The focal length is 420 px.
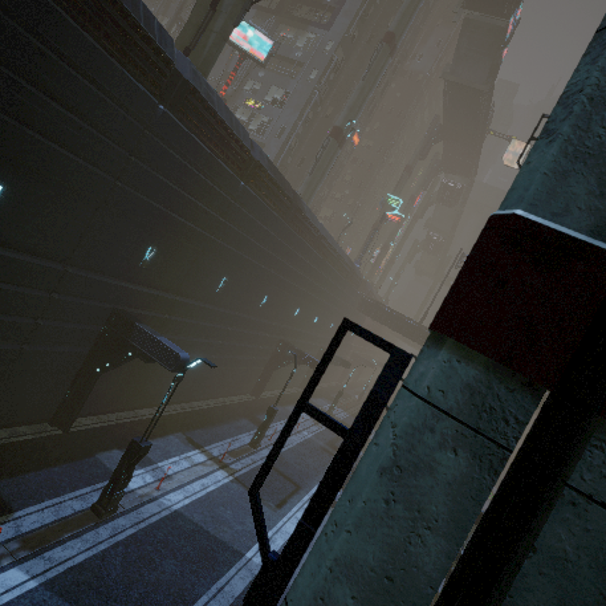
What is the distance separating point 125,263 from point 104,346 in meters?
3.19

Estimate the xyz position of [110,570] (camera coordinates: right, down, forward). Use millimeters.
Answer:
(-5066, 7046, 11533)

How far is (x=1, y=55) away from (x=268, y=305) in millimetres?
20526

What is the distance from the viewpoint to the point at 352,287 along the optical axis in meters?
43.6

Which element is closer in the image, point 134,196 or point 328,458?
point 134,196

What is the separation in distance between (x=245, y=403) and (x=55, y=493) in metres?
17.8

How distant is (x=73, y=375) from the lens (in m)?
16.4

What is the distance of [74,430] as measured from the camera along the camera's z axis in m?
16.6

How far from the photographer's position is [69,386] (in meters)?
16.1

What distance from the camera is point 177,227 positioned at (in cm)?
1681

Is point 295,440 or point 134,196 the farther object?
point 295,440

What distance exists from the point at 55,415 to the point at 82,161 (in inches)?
376

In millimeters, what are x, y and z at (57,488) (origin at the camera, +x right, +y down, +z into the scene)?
(-7494, 5654, 13311)

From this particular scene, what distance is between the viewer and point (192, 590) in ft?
40.5

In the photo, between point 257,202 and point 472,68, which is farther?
point 472,68

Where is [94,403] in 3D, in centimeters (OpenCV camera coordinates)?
(-878, 422, 1822)

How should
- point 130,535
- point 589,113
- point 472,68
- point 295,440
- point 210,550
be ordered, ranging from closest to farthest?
point 589,113 < point 130,535 < point 210,550 < point 295,440 < point 472,68

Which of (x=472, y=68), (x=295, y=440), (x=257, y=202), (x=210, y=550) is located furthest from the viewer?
(x=472, y=68)

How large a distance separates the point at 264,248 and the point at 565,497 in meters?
21.7

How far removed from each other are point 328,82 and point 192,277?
29145 mm

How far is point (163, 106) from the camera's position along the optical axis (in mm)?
14008

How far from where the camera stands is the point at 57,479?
44.9ft

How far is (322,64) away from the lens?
38.2m
